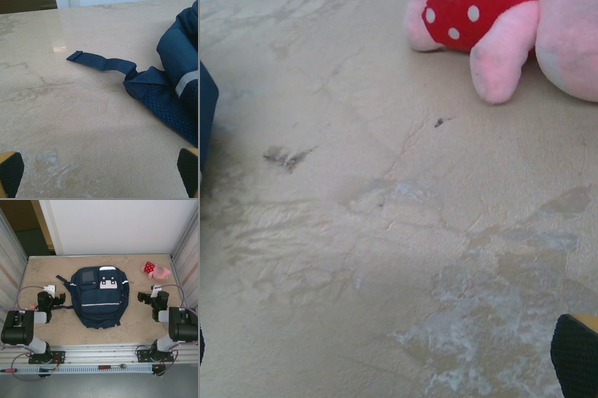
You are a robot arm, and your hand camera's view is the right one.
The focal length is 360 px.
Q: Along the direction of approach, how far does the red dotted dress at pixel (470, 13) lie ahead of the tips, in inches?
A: 7.0
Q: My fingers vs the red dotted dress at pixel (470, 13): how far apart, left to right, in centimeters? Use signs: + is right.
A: 5.6
